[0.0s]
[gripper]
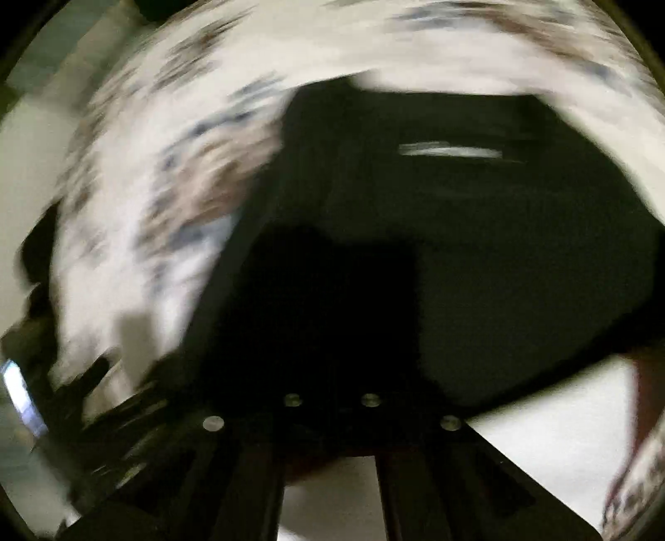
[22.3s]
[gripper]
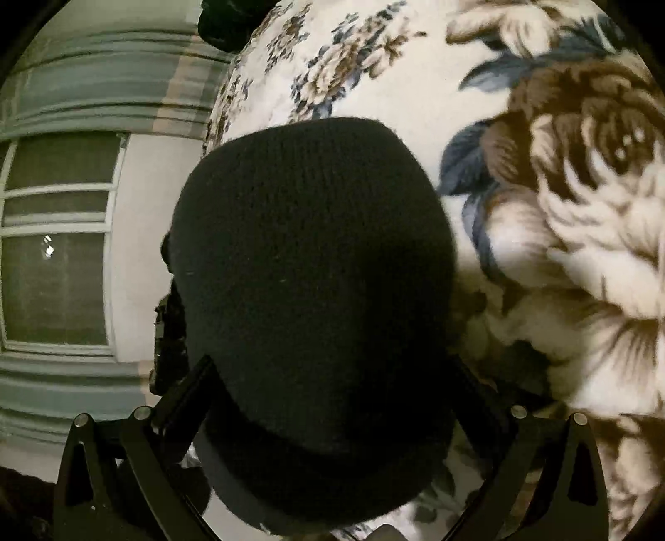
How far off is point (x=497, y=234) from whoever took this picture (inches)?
In camera coordinates, point (x=497, y=234) has a depth of 4.4 in.

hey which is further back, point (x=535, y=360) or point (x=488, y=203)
Between point (x=535, y=360) and point (x=488, y=203), the more distant from the lens is point (x=488, y=203).

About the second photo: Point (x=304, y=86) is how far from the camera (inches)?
The z-distance from the camera to point (x=304, y=86) is 10.5 in.

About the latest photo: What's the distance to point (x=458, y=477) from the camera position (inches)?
Seen from the camera, point (x=458, y=477) lies at a depth of 4.7 in.

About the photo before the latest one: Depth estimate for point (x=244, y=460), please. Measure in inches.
Seen from the camera, point (x=244, y=460) lies at a depth of 2.2 in.

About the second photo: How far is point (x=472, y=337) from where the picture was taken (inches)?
The camera sees point (x=472, y=337) at a depth of 5.0 in.

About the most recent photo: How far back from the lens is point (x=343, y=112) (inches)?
Measured from the camera, point (x=343, y=112) is 8.1 in away.

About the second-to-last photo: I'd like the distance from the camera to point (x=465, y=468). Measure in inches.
From the look of it, point (x=465, y=468) is 1.9 in from the camera.

